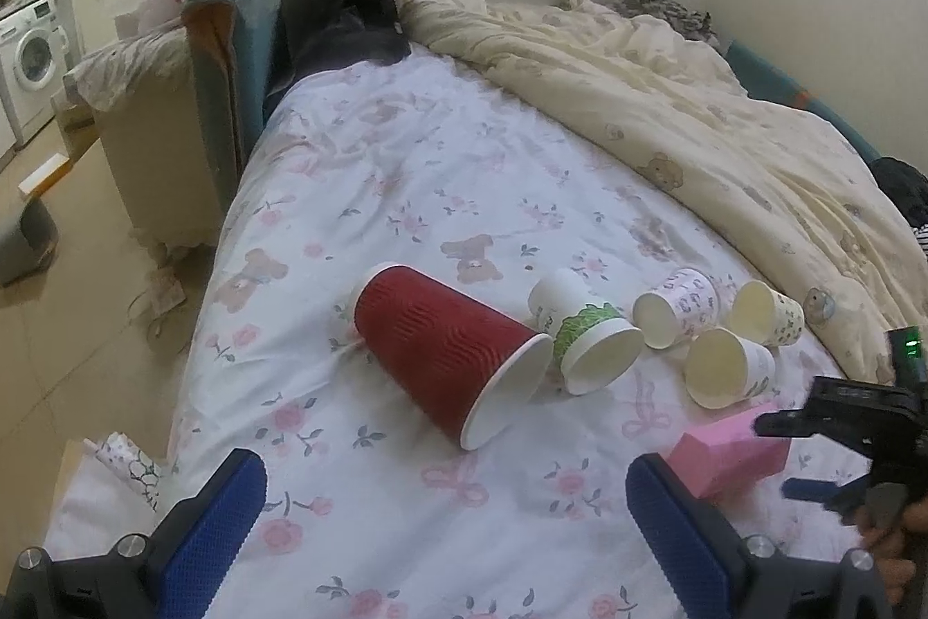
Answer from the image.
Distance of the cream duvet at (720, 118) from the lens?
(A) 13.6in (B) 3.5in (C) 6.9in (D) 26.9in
D
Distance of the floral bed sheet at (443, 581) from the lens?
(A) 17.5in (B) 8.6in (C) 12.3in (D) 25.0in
B
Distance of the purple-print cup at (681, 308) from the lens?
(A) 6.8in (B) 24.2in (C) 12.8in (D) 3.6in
C
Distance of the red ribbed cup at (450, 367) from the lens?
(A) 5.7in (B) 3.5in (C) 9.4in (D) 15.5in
C
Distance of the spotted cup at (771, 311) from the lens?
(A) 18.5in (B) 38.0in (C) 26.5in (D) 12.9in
D
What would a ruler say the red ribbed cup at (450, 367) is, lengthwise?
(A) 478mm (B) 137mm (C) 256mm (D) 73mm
B
